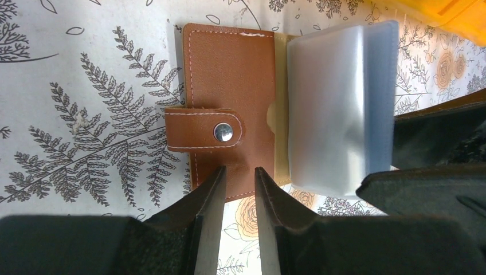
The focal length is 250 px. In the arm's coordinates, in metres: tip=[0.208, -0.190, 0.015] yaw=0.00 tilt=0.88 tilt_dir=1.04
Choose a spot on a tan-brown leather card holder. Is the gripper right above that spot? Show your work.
Tan-brown leather card holder: pixel (231, 77)
Where the gripper would land: (236, 169)
Error right in the image ≈ -0.005 m
Error up in the image ≈ 0.055 m
Image right, in the arm's axes = (cos(yaw), sin(yaw)) = (cos(0.00), sin(0.00)) = (1.000, 0.000)
Image up, in the arm's axes = (-sin(yaw), cos(yaw)) = (0.000, 1.000)
Move = error right · image right + error up · image up = -0.005 · (1.000, 0.000) + 0.055 · (0.000, 1.000) = (-0.005, 0.055) m
New position = tip + move = (0.208, -0.190) + (-0.005, 0.055) = (0.203, -0.135) m
Distance to move = √((-0.005)² + 0.055²) = 0.055 m
Lined up (within 0.02 m)? 0.055 ≥ 0.02, so no
